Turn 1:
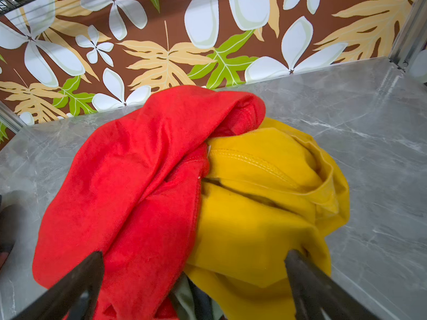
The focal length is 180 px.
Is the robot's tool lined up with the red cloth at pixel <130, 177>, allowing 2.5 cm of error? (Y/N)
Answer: N
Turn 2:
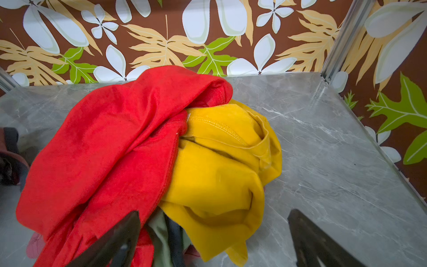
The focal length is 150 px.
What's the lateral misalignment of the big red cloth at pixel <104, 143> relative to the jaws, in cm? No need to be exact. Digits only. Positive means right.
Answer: -12
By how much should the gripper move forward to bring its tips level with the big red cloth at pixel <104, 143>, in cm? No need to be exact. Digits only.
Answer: 8
